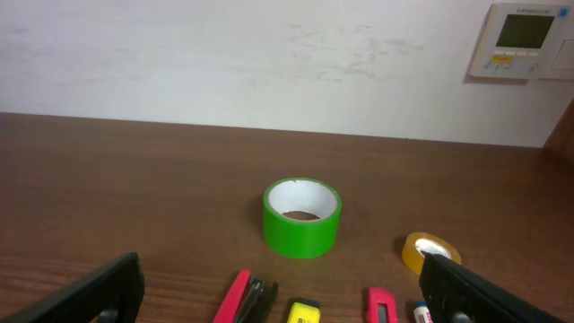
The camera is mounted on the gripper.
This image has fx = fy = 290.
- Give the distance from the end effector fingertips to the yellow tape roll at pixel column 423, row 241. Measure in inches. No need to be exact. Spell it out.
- Eleven inches.
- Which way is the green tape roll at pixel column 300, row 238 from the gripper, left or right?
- Right.
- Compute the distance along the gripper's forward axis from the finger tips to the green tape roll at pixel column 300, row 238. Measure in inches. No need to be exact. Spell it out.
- Seven inches.
